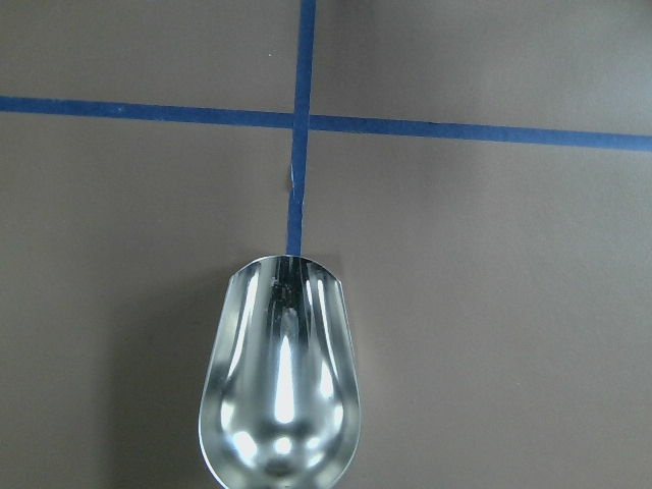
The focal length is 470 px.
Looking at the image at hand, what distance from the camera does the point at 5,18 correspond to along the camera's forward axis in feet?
0.998

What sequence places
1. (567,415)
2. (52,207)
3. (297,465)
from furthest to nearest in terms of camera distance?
(567,415) → (52,207) → (297,465)

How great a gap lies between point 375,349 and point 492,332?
8.2 cm

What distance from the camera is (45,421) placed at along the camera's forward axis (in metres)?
0.318

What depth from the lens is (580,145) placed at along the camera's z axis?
0.323 m

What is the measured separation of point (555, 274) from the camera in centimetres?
32.7

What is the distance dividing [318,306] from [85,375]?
166mm

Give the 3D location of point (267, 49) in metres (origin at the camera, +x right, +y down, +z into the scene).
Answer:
(-0.040, -0.128, 0.311)

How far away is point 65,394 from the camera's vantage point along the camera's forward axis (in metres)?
0.318

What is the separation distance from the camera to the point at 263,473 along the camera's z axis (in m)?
0.290

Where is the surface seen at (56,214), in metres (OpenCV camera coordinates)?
(-0.179, -0.019, 0.312)

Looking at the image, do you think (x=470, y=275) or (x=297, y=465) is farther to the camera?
(x=470, y=275)

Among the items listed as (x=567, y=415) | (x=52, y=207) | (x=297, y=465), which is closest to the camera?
(x=297, y=465)

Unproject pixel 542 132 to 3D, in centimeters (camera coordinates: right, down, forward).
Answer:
(14.7, -7.5, 32.1)

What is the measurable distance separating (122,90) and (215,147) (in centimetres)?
7.0

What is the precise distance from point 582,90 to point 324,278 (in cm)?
21.8

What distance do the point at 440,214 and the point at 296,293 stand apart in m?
0.112

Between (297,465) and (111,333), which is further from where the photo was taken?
(111,333)

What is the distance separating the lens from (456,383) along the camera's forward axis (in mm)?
328

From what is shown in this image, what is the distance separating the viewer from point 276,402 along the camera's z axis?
0.962 ft

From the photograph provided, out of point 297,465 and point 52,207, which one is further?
point 52,207

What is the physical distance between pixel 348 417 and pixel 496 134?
21.1 centimetres

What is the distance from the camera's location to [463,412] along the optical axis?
1.081 feet
